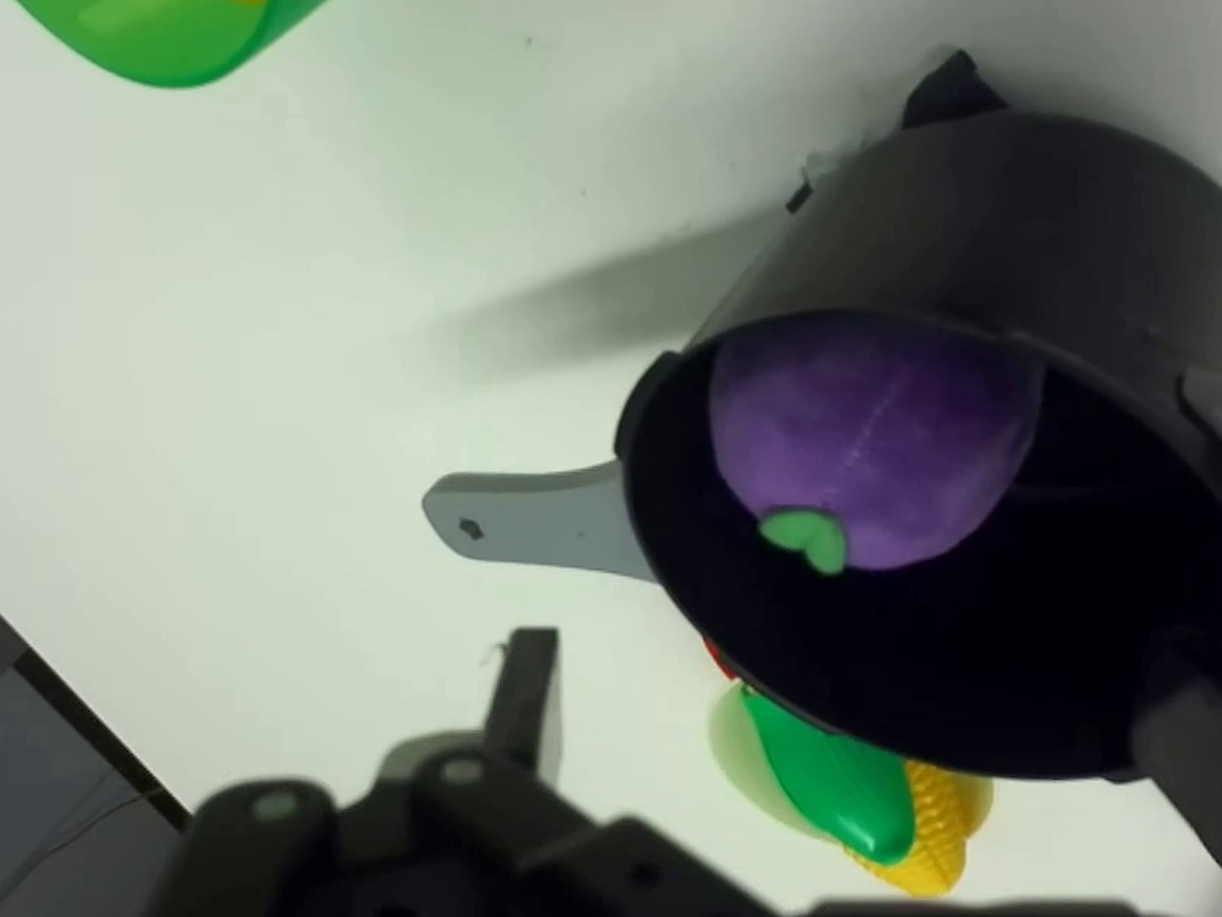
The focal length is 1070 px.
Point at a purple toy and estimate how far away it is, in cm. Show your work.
Position in the image: (875, 413)
Edge pixels: (713, 444), (1030, 444)
Size in the image = 1030 - 713 = 317 px
Actual size ≈ 5.7 cm
Depth = focal length × actual size / size in the image = 1070 × 5.7 / 317 = 19.2 cm
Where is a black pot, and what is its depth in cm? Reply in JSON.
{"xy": [1018, 231], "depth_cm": 16.8}
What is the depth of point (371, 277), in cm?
31.8
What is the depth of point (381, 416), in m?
0.36
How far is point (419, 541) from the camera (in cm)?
39.0
